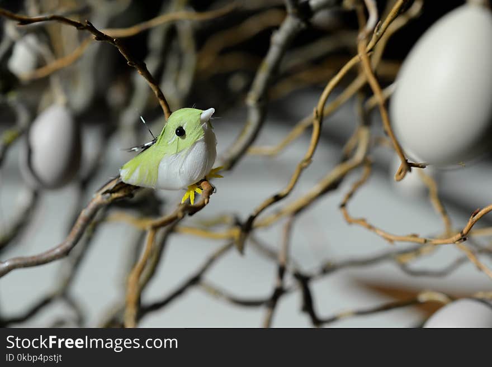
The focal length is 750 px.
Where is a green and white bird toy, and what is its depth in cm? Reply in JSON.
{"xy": [176, 155], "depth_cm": 33.8}
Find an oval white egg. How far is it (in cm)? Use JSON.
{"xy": [52, 148], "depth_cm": 55.9}
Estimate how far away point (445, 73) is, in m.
0.50
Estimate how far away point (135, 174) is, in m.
0.34
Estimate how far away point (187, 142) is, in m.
0.34
